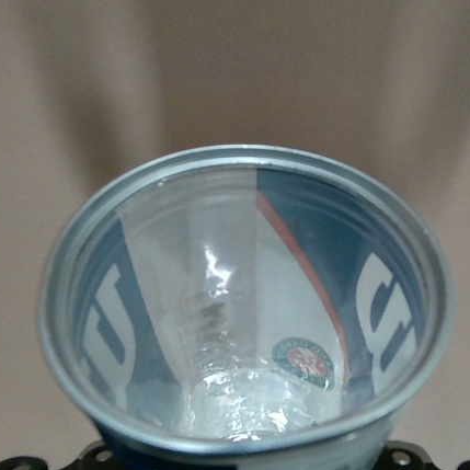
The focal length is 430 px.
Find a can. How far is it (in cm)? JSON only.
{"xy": [247, 300], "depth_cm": 13.8}
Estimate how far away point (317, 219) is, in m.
0.117
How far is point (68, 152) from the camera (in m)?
0.143
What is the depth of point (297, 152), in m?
0.106
